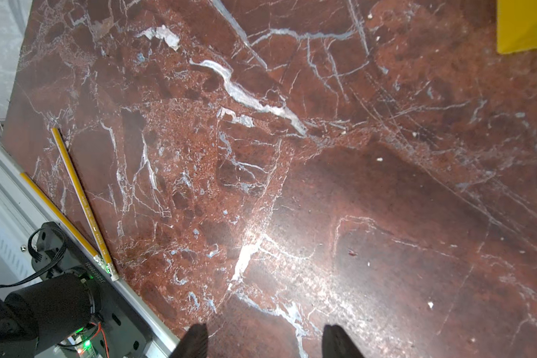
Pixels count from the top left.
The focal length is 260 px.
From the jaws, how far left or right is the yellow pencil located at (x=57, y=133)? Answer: For the yellow pencil located at (x=57, y=133): 10.0 inches to the left.
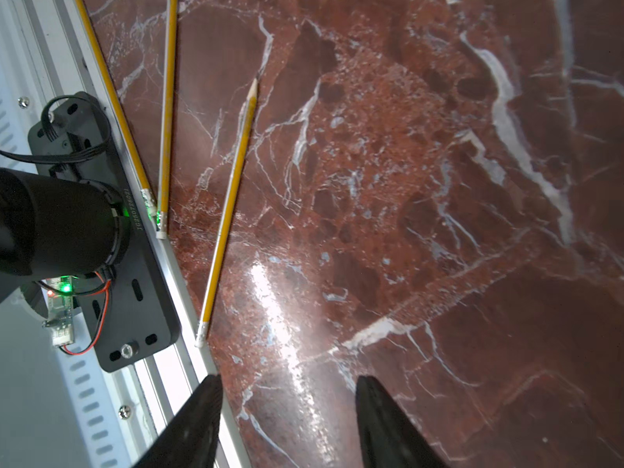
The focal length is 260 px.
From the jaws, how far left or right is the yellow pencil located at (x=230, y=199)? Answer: For the yellow pencil located at (x=230, y=199): 1.7 inches to the left.
